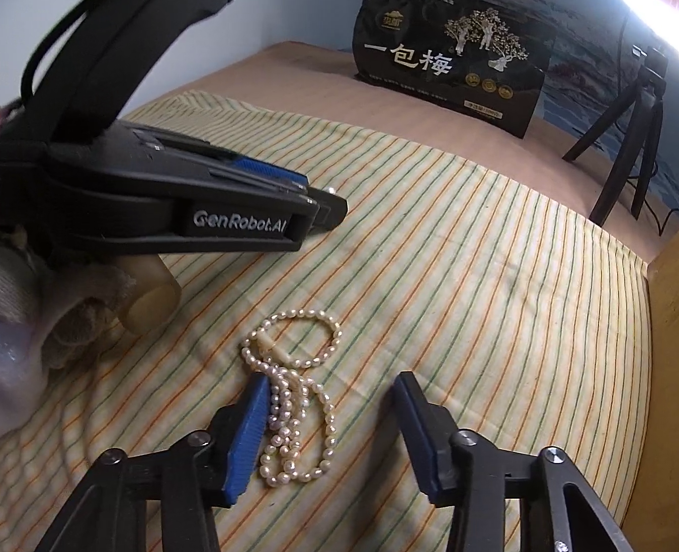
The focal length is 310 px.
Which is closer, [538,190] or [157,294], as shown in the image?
[157,294]

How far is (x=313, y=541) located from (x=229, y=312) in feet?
0.34

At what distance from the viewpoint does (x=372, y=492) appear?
0.09 m

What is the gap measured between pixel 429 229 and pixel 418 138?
0.402 feet

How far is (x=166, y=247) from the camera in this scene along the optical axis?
0.06 m

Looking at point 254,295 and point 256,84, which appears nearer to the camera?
point 254,295

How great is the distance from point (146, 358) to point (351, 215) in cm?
13.3

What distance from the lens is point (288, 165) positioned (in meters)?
0.21

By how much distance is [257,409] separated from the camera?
0.10 m

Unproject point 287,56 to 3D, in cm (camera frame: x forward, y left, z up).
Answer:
(42.3, 8.4, 37.3)

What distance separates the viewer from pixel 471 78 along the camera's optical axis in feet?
0.90

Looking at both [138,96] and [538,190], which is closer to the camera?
[538,190]

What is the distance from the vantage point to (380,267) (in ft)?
0.51

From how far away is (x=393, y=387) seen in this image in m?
0.11

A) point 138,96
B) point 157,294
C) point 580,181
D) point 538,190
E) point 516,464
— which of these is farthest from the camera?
point 138,96

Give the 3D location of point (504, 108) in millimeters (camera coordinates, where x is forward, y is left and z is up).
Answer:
(277, -186, 192)

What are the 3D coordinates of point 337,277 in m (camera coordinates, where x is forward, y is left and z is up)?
(0.149, 0.001, 0.000)

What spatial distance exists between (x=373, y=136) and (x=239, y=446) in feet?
0.77

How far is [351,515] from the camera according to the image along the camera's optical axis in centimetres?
8.5

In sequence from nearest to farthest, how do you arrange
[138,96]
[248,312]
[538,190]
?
[248,312] < [538,190] < [138,96]

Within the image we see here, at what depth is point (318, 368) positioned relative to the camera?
0.12m

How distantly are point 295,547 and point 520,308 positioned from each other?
0.15 metres

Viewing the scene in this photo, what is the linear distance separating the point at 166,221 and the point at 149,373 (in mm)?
89
